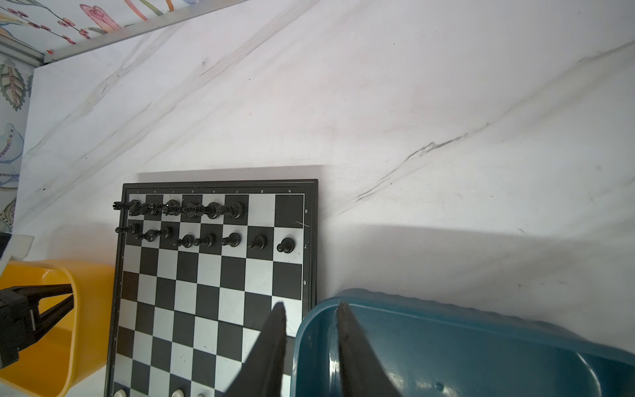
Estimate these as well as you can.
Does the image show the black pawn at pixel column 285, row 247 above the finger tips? yes
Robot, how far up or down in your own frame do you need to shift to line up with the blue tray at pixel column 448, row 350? 13 cm down
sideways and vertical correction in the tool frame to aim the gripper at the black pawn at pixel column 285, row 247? 2 cm left / 7 cm down
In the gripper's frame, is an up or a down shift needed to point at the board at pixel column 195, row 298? down
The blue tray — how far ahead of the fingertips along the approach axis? 6 cm
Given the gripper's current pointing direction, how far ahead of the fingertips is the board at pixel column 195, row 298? 13 cm
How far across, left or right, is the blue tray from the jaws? 13 cm right
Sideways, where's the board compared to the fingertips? 14 cm left
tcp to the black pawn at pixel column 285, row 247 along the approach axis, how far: 12 cm
